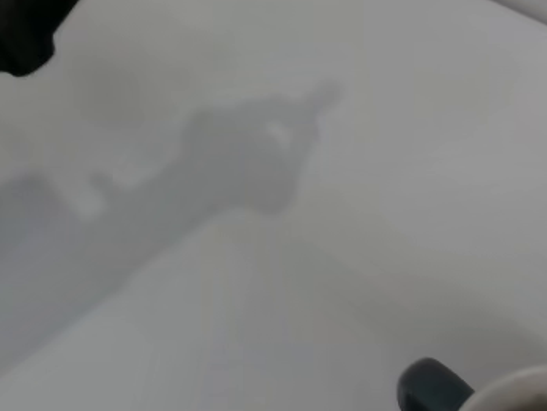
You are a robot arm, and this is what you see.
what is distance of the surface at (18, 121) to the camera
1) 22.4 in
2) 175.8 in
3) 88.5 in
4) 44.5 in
1
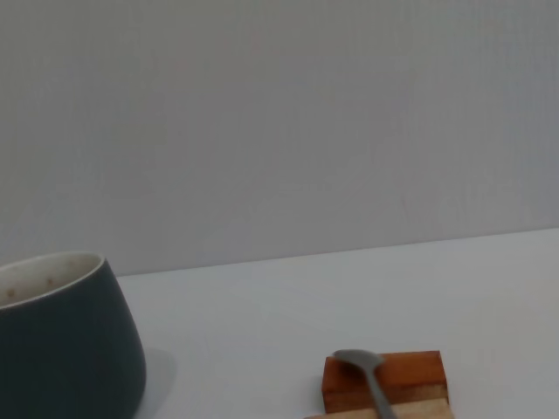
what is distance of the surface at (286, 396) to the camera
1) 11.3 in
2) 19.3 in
1
